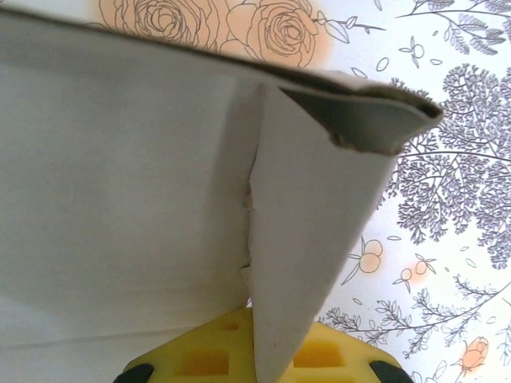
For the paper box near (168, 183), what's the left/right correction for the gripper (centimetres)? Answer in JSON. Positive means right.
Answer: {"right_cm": -2.9}
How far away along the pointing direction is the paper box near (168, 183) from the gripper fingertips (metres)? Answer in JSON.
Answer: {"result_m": 0.027}
